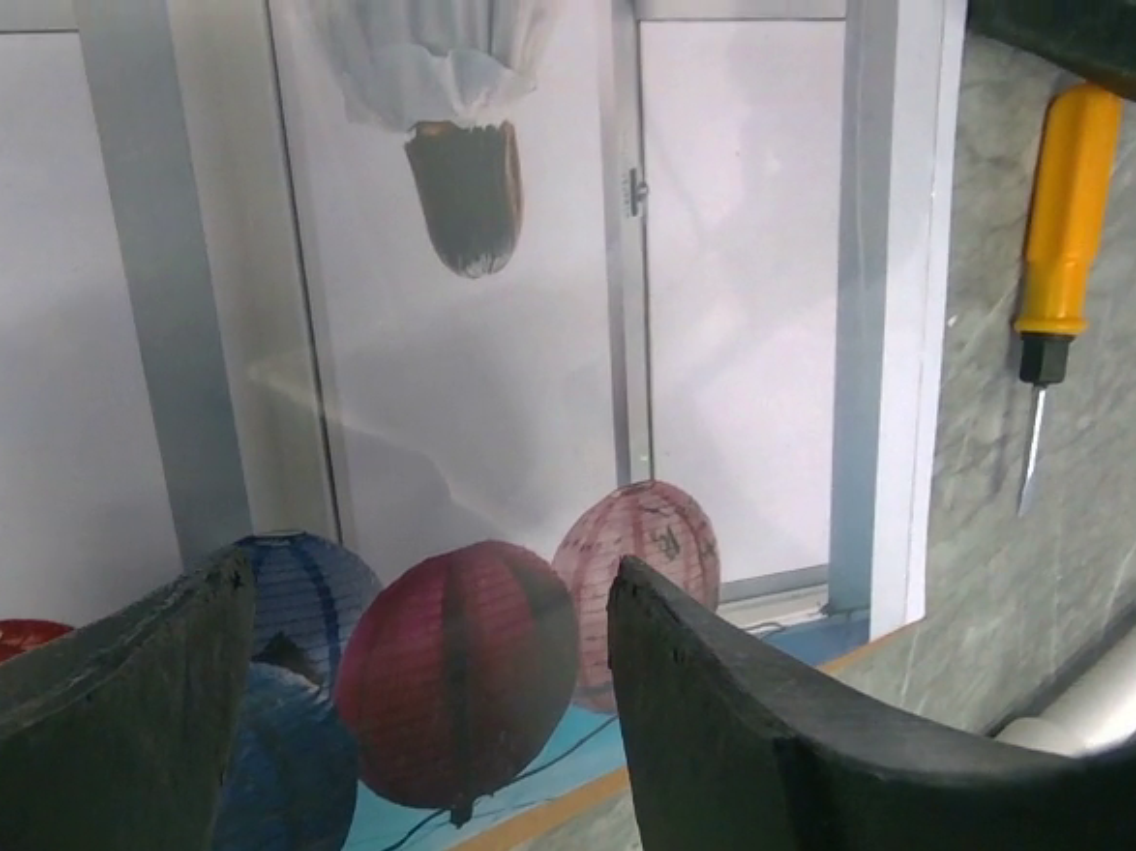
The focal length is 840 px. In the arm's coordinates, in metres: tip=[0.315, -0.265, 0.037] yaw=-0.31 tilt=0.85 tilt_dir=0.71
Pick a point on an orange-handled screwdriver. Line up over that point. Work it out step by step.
Orange-handled screwdriver: pixel (1084, 115)
Spot straight below the gripper: (382, 540)
Gap right in the picture ≈ 0.223 m
Gap up in the picture ≈ 0.105 m
Picture right, in the arm's axes = (cos(yaw), sin(yaw)) = (cos(-0.31), sin(-0.31)) = (0.952, -0.305)
Picture up, in the arm's axes = (-sin(yaw), cos(yaw)) = (0.305, 0.952)
Move = gap right · picture right + gap up · picture up = 0.223 · (0.952, -0.305) + 0.105 · (0.305, 0.952) = (0.244, 0.032) m
Goal = tip + move = (0.315, -0.265) + (0.244, 0.032) = (0.559, -0.233) m
Length of the move = √(0.244² + 0.032²) = 0.246 m
Lined up to begin with (within 0.02 m)? 0.246 ≥ 0.02, so no
